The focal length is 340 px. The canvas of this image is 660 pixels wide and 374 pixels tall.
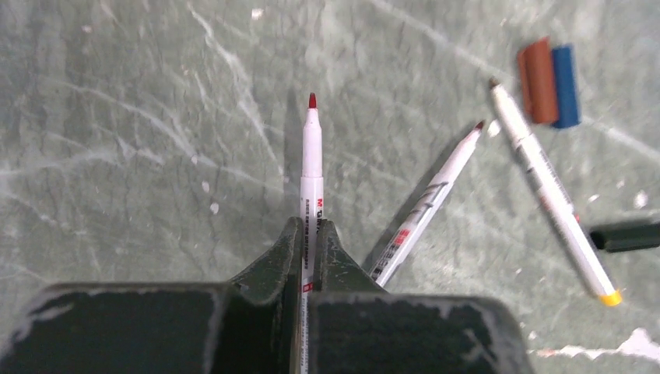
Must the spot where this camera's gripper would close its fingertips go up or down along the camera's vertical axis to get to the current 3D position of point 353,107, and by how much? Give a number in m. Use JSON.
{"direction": "up", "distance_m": 0.057}

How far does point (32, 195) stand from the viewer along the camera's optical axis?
5.76 inches

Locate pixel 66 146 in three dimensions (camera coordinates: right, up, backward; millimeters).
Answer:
(-117, 19, -148)

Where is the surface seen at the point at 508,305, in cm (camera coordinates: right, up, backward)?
(9.4, -6.1, -17.5)

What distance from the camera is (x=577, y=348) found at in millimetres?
180

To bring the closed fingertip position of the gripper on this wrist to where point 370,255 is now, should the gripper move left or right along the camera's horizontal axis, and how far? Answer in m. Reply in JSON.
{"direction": "right", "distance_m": 0.026}

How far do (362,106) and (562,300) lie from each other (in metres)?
0.149

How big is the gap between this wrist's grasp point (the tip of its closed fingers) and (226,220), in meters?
0.042

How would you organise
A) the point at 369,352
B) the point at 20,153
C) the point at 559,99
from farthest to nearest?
the point at 559,99
the point at 20,153
the point at 369,352

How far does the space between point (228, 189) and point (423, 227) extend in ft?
0.313

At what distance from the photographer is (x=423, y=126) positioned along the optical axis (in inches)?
6.61

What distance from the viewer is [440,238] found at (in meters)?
0.170

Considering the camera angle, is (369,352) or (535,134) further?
(535,134)

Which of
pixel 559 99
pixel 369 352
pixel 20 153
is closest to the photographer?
pixel 369 352

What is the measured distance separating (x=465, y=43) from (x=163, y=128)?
154 mm

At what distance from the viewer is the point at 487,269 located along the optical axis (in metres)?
0.173

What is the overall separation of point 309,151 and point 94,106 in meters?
0.099

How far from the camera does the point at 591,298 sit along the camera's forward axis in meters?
0.181

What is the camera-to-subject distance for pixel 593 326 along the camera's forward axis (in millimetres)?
181

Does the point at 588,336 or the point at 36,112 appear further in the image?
the point at 588,336

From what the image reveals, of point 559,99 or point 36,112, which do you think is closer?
point 36,112

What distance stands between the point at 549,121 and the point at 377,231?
0.358ft

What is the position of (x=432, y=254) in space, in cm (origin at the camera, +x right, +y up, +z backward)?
(5.2, -3.3, -16.9)

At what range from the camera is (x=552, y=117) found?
0.167 metres

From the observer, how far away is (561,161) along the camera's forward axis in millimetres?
178

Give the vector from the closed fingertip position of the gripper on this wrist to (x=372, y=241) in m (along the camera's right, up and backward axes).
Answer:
(0.027, -0.009, -0.016)

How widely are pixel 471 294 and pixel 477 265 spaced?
0.056 feet
